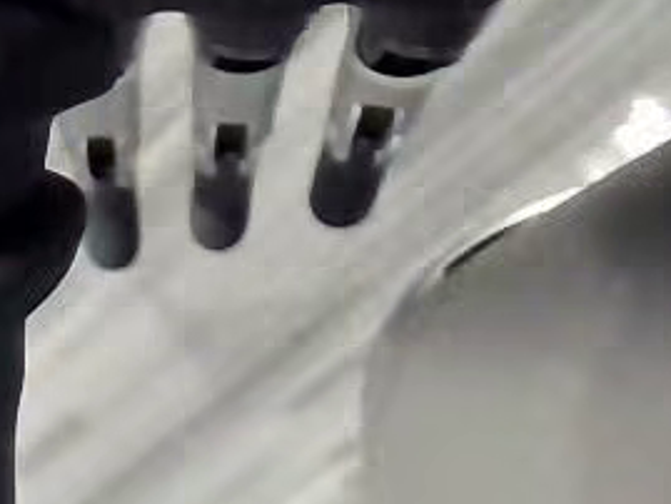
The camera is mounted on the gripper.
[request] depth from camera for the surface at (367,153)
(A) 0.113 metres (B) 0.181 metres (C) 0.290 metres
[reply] (B)
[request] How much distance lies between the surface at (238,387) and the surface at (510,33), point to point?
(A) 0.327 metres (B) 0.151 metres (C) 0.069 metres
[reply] (A)
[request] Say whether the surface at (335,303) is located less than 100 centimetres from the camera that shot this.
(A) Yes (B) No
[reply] (A)
